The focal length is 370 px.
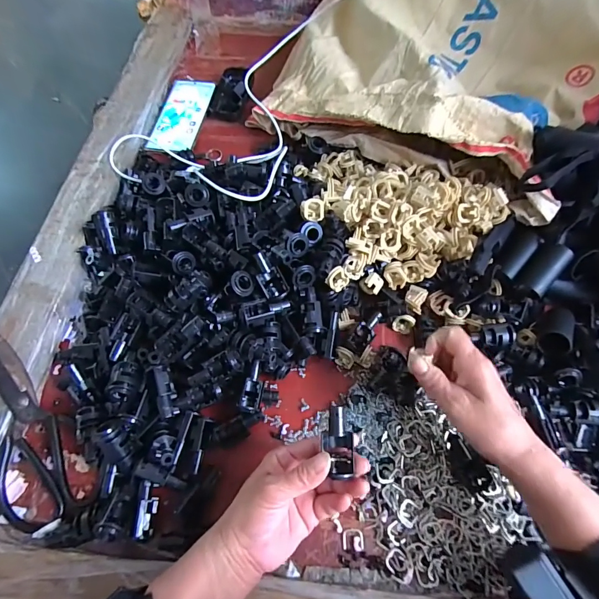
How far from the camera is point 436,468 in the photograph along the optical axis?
359mm

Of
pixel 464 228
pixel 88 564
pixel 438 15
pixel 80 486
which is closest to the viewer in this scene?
pixel 88 564

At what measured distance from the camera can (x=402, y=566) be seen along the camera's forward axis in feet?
1.09

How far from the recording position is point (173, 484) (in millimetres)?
352

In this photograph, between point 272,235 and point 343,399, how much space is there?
0.641 ft

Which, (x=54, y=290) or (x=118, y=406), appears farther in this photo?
(x=54, y=290)

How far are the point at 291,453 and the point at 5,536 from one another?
0.28m

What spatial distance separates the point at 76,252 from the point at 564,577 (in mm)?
552

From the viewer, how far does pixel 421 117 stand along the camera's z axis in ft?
1.37

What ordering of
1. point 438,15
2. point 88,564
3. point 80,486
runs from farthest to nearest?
point 438,15 → point 80,486 → point 88,564

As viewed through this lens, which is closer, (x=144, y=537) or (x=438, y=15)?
(x=144, y=537)

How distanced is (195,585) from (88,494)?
167 mm

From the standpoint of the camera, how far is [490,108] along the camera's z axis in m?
0.41

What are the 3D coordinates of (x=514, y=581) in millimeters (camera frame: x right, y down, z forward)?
(152, 200, 265)

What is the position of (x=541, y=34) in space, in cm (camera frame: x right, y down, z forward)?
(30.7, -33.5, 47.4)

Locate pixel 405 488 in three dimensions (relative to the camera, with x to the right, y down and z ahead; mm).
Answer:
(101, 181, 358)

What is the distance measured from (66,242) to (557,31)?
26.14 inches

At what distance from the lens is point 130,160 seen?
0.55m

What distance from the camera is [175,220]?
0.42 meters

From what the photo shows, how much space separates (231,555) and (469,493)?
0.747ft

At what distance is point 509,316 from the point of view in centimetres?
42.1

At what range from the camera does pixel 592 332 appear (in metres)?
0.42

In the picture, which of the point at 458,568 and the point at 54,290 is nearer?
the point at 458,568
